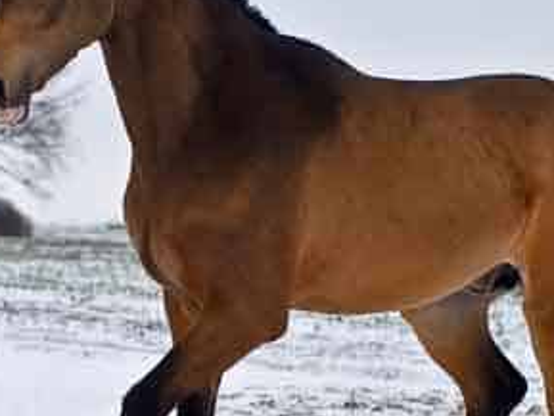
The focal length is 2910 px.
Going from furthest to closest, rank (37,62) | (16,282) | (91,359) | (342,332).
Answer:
(16,282)
(342,332)
(91,359)
(37,62)

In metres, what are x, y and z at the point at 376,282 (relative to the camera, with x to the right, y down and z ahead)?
(0.36, 0.27, 10.51)

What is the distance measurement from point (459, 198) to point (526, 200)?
20.5 inches

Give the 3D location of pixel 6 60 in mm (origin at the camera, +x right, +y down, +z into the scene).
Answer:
(-877, -479, 9421)

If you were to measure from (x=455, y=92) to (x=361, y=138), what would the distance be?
97 cm

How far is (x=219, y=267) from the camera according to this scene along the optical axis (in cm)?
970

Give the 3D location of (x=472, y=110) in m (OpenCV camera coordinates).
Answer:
(0.76, -0.38, 11.28)

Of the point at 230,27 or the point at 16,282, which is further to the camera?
the point at 16,282

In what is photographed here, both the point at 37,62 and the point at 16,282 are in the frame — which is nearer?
the point at 37,62

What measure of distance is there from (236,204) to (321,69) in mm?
1217

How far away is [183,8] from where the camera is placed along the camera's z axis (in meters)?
10.6

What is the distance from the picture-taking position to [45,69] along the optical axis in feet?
31.7

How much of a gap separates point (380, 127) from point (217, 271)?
4.15 ft

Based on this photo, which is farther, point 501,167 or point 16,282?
point 16,282

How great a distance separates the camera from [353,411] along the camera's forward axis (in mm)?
22932

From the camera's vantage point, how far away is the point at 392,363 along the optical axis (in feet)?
101

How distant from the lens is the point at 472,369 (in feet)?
40.2

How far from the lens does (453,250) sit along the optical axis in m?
10.7

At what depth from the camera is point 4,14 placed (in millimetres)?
9552

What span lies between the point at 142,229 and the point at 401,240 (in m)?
0.97

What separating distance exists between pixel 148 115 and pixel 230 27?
0.64 m

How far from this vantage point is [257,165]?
999 cm

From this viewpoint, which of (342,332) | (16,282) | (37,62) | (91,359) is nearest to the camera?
(37,62)
